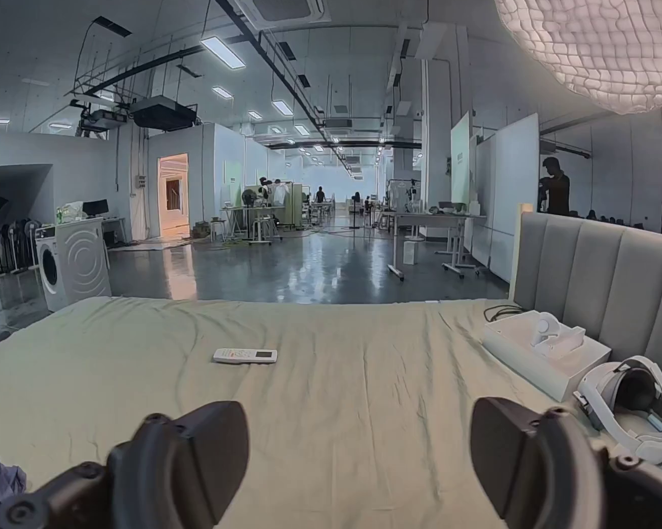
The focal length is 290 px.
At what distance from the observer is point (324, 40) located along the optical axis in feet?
17.66

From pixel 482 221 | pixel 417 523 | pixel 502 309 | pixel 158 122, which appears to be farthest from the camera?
pixel 158 122

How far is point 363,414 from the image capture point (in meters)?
0.47

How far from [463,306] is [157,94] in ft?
26.67

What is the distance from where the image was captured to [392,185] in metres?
6.76

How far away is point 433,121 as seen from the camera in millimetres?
5377

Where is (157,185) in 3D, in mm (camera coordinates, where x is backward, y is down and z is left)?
(-6726, -2154, 4681)

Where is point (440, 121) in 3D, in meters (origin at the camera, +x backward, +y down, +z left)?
(-5.353, -3.086, -2.268)

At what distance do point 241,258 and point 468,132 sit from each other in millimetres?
3917

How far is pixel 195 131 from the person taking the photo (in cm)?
653.4

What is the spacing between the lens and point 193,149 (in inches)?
260.32

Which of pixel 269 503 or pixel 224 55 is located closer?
pixel 269 503

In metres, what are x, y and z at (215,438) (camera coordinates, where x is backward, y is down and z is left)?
(-0.069, 0.049, 0.034)

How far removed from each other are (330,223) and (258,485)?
6710 mm

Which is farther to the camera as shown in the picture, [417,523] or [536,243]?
[536,243]

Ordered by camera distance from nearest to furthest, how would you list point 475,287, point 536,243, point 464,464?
point 464,464 < point 536,243 < point 475,287

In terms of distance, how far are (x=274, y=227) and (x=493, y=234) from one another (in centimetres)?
485.8

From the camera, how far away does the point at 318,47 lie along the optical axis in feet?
18.38

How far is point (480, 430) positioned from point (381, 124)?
8042 mm

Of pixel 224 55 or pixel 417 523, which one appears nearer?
pixel 417 523

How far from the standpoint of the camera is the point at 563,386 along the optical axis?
406 mm

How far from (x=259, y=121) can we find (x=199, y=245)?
3919mm

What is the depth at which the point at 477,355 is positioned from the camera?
62.7cm
